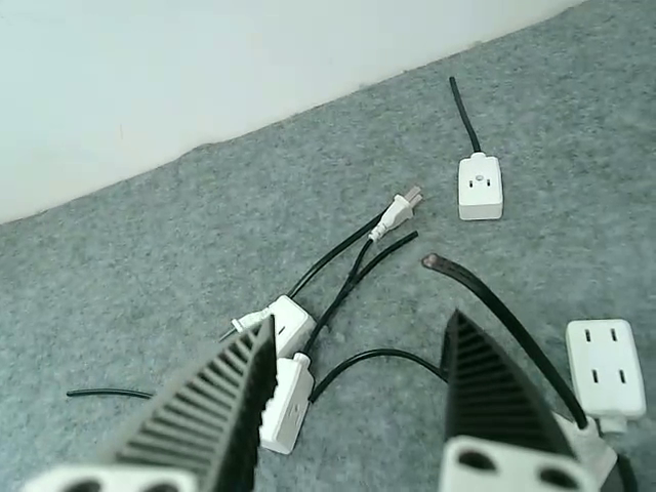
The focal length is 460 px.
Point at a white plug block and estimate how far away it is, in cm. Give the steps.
Pixel: (479, 173)
Opposite edges: (458, 186), (501, 186)
Apparent span = 501 - 458 = 43 px
Physical span ≈ 2.9 cm
Distance from the camera = focal length * physical span / apparent span = 460 * 2.9 / 43 = 31.0 cm
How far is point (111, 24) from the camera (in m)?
0.397
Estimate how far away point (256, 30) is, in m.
0.426
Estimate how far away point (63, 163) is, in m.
0.481
